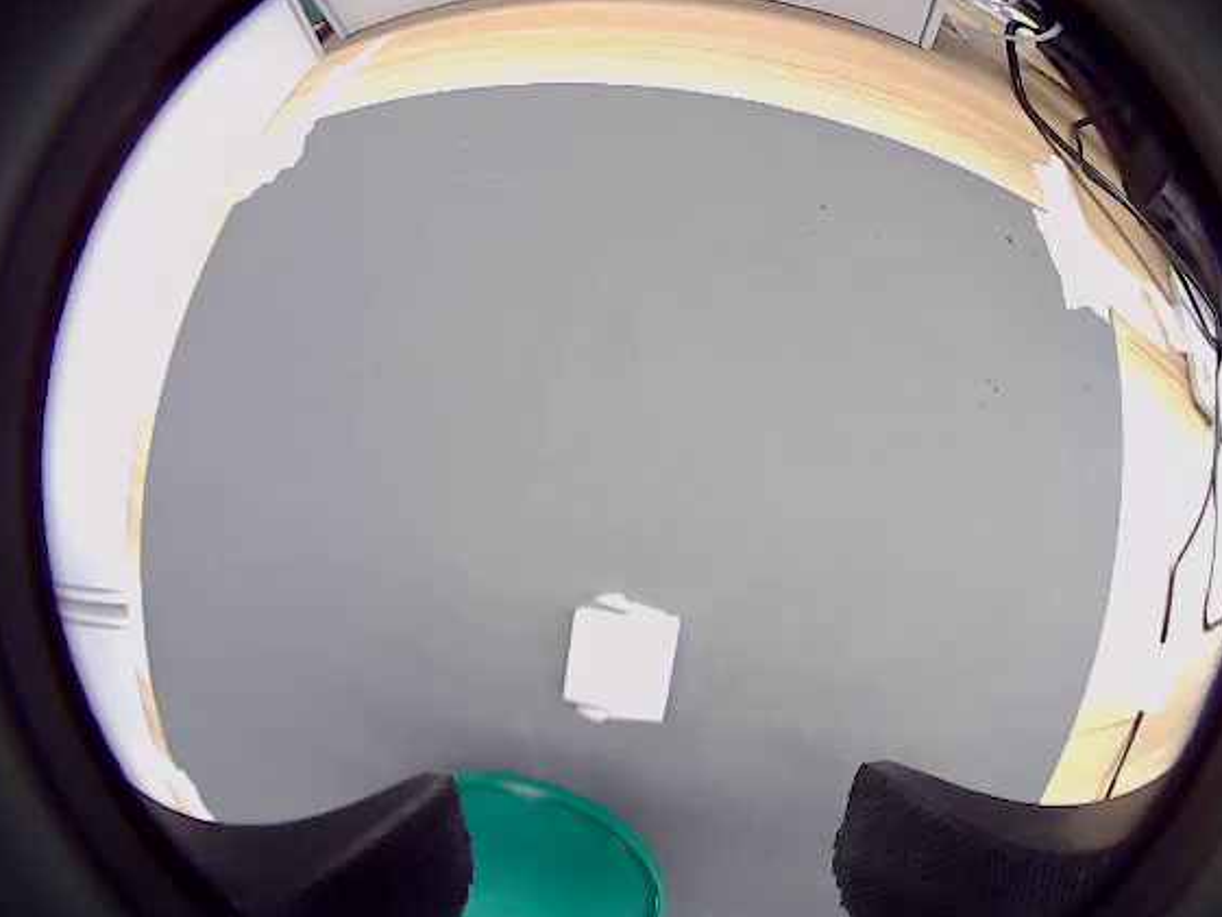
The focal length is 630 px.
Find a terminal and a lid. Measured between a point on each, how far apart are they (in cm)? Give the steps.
Terminal: pixel (619, 663), depth ≈ 14.7 cm
Lid: pixel (547, 870), depth ≈ 13.4 cm
Gap in the image plane ≈ 7.2 cm
Depth gap = 14.7 − 13.4 = 1.3 cm
Straight-line distance = √(gap in the image plane² + depth gap²) = √(7.2² + 1.3²) = 7.3 cm
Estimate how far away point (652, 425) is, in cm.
15.7
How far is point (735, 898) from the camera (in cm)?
13.2
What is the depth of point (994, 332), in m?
0.155
